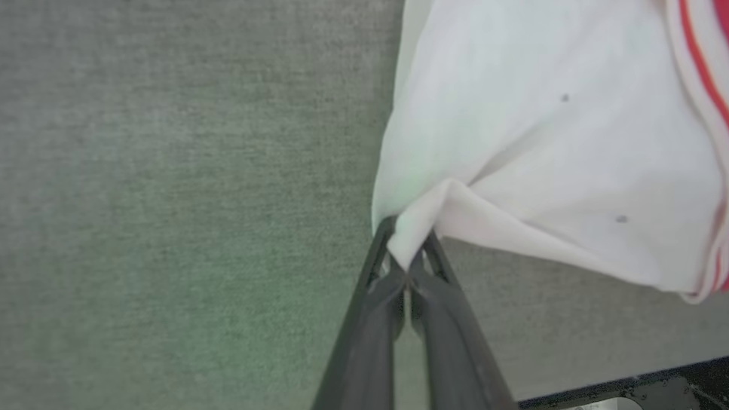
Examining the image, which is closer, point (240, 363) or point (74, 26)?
point (74, 26)

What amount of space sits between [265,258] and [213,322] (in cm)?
2.5

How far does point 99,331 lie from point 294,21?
0.105 meters

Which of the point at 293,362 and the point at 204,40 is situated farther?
the point at 293,362

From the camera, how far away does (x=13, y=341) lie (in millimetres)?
116

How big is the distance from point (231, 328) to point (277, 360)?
17 millimetres

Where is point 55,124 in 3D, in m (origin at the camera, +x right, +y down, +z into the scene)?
(-0.082, -0.021, 0.103)

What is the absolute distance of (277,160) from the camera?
0.353ft

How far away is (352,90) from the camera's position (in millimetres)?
105

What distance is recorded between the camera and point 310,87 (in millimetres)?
104

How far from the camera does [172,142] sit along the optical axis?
105mm

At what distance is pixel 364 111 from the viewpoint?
10.6 centimetres

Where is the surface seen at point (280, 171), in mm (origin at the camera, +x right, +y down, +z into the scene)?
(-24, -10, 108)

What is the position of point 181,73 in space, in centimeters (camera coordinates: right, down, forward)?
(-4.9, -3.5, 10.1)

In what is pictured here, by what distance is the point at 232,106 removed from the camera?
0.340 ft

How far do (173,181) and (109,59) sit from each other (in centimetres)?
3.5

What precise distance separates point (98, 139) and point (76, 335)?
5.8cm

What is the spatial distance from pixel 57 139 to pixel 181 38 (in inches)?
1.67

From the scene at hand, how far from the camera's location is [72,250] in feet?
0.362

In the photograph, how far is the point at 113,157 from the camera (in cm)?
10.5
